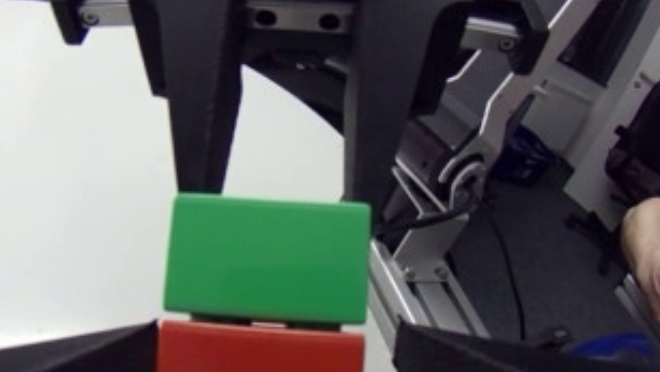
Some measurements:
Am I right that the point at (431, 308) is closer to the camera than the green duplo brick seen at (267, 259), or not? no
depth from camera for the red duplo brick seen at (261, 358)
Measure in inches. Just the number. 2.8
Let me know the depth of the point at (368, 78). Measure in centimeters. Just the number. 11.2
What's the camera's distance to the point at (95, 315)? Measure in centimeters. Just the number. 29.9
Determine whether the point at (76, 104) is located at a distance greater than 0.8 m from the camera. no
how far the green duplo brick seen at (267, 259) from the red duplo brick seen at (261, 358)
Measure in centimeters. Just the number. 1.5
